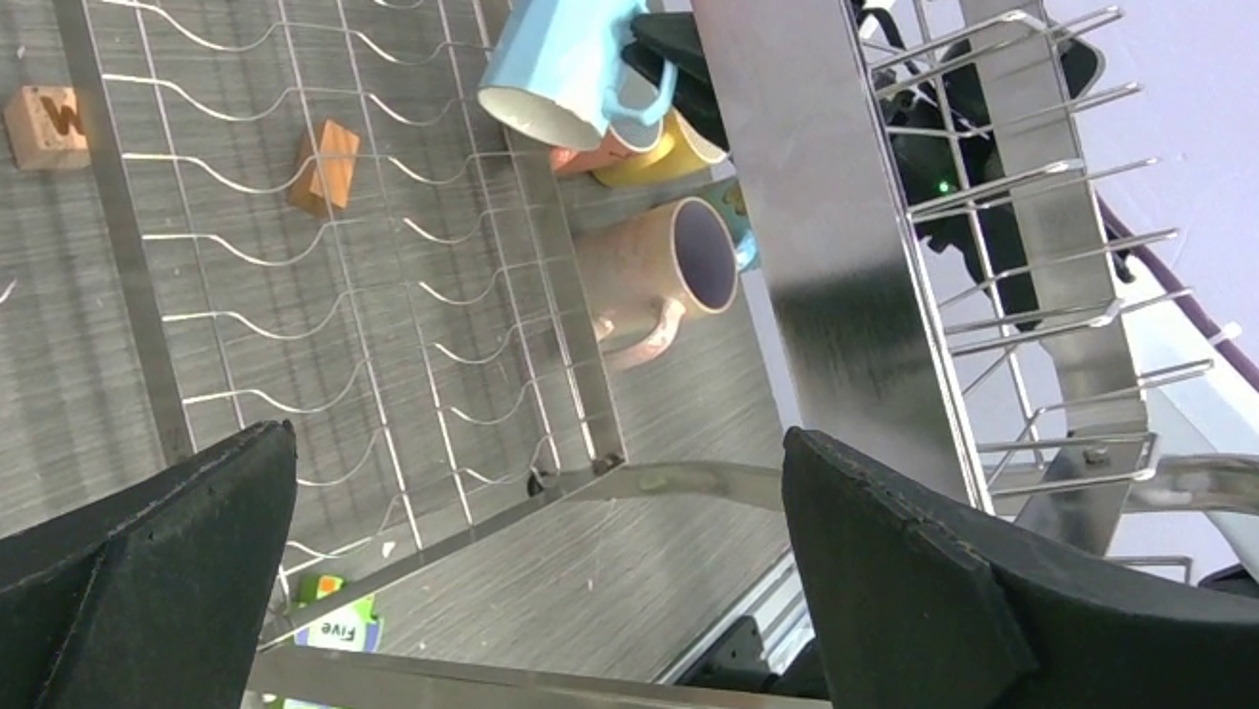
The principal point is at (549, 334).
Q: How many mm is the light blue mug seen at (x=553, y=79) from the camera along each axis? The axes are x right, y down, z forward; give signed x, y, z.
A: 2, -142, 461
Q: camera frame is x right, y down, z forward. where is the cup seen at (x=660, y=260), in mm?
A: 77, -51, 576
